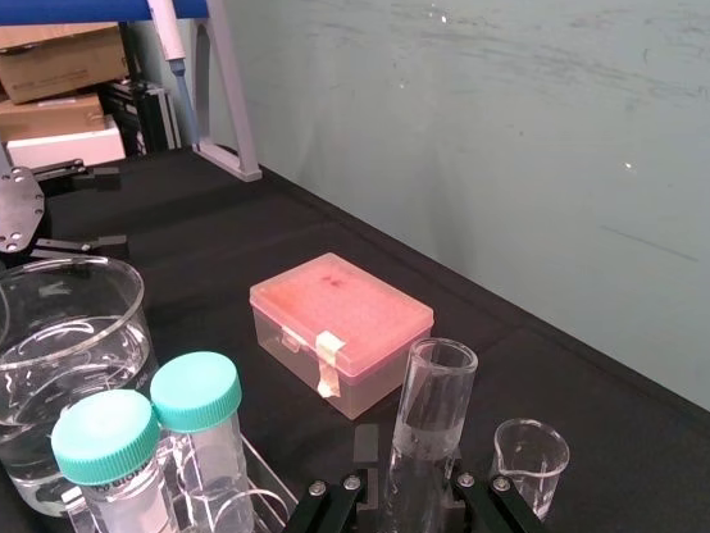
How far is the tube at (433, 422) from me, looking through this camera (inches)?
Roughly 5.6 inches.
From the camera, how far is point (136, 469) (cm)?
Roughly 18.7 centimeters.
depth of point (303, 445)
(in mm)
Roughly 329 millimeters.
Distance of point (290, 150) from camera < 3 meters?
Yes.
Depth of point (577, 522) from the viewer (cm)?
Roughly 28.1 centimeters.
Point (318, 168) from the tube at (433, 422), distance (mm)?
Roughly 1049 millimeters.
